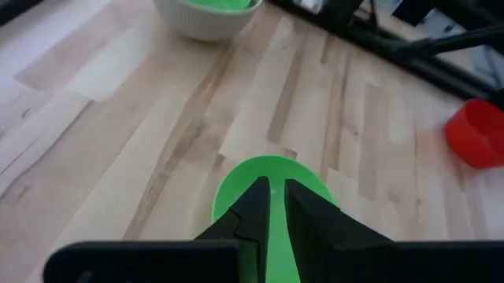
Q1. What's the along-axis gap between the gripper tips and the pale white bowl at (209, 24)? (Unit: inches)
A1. 9.3 in

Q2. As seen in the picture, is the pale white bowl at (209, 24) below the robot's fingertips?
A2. no

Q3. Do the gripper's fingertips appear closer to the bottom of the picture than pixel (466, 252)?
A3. no

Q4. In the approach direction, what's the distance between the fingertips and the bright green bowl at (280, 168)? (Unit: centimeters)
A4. 13.8 cm

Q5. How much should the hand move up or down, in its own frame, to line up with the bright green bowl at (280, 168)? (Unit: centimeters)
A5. down: 5.6 cm

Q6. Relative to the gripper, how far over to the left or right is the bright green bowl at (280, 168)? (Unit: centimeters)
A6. right: 1.6 cm

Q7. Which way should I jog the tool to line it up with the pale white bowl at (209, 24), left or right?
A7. left

